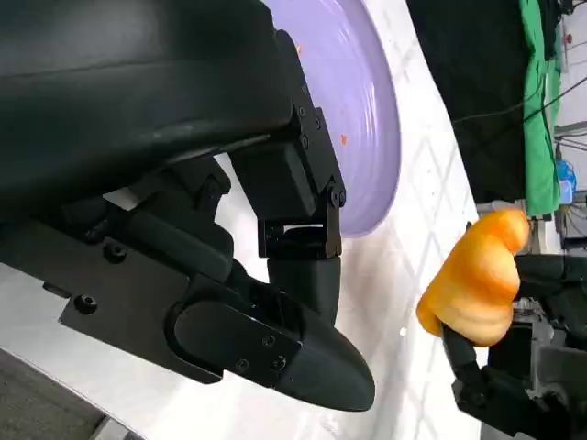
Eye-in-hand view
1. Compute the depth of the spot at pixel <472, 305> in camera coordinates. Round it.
0.22 metres
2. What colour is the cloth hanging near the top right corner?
Bright green
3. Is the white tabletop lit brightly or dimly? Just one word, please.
Brightly
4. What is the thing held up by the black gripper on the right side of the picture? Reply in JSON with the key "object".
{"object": "bread roll"}
